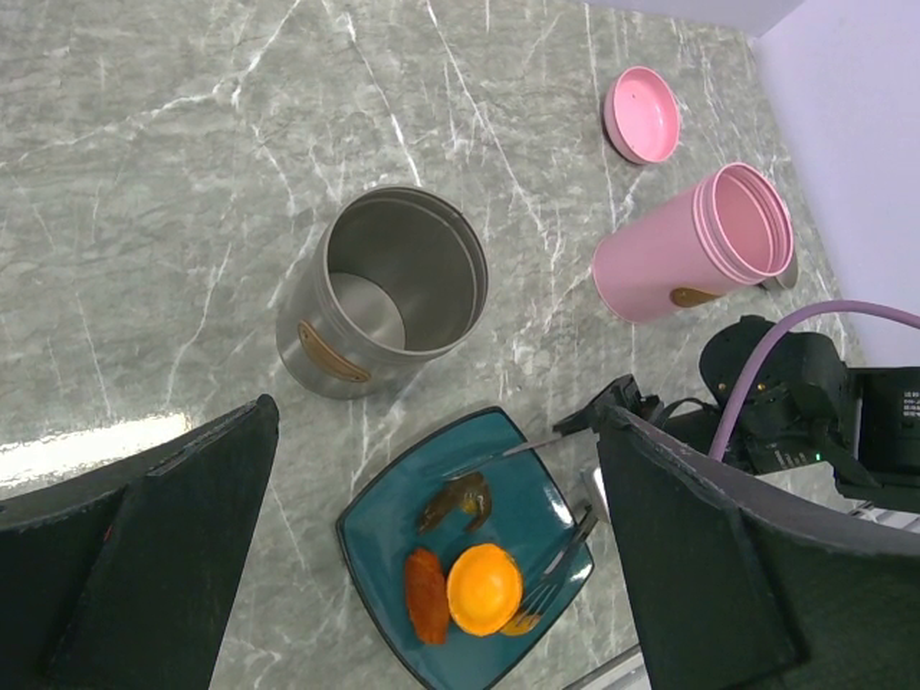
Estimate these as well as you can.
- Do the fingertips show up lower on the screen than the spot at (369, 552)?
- No.
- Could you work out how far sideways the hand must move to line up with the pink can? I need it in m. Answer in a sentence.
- It's 0.220m right.
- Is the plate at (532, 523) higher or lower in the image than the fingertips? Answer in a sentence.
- In the image, the plate at (532, 523) appears lower than the fingertips.
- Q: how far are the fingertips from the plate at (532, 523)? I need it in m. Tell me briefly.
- 0.362m.
